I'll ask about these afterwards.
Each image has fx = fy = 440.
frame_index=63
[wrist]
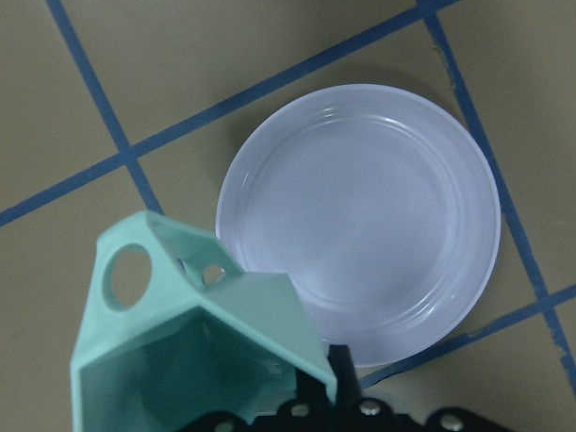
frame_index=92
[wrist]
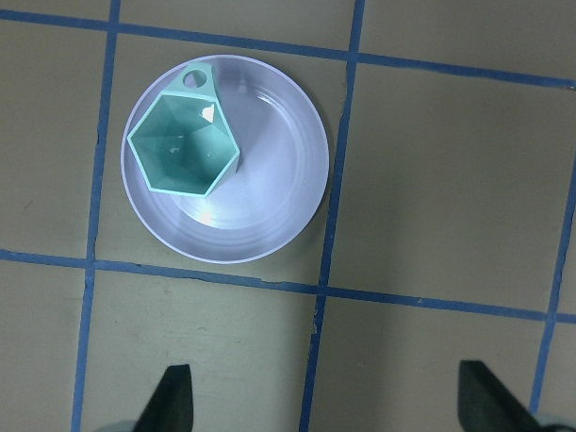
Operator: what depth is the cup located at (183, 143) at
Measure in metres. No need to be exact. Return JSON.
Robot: {"result_m": 0.44}
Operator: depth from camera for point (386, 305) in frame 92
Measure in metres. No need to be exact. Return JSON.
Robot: {"result_m": 0.46}
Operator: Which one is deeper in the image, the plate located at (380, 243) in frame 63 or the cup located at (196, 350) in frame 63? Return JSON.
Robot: {"result": "plate"}
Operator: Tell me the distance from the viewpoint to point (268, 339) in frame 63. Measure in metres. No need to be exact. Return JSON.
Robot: {"result_m": 0.14}
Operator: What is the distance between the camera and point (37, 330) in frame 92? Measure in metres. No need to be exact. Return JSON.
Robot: {"result_m": 0.46}
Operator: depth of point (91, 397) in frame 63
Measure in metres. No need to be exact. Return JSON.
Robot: {"result_m": 0.14}
